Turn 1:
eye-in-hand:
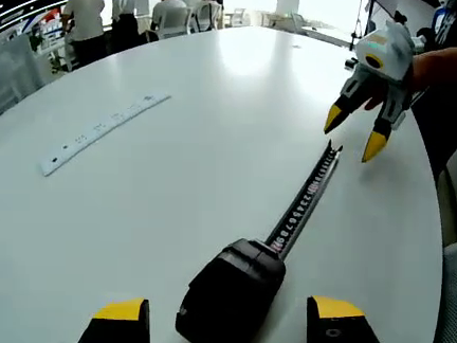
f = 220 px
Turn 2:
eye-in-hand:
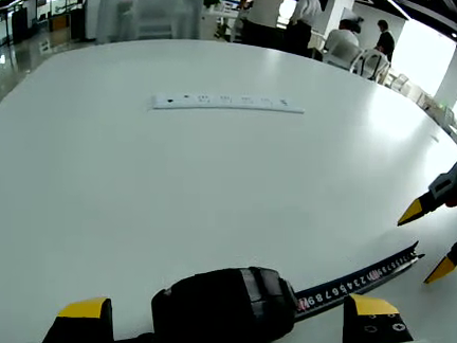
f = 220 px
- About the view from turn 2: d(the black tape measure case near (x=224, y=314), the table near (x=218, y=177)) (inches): 7.1
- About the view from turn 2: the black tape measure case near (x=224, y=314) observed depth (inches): 3.2
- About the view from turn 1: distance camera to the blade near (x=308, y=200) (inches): 10.1
